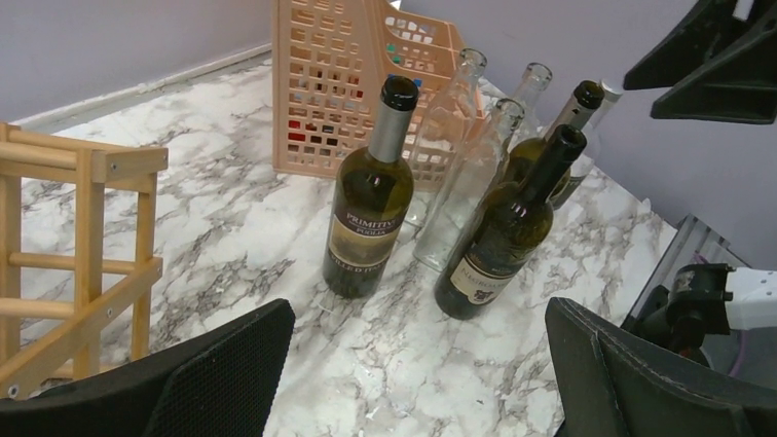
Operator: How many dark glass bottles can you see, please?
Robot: Three dark bottles.
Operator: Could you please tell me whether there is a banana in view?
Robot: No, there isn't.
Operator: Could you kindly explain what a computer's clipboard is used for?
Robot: It temporarily holds copied or cut content so that it can be pasted elsewhere.
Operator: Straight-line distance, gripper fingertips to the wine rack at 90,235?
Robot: Roughly 27.5 cm.
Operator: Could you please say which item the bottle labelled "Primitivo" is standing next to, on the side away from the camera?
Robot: It is standing next to the peach-coloured plastic crate with holes in its sides.
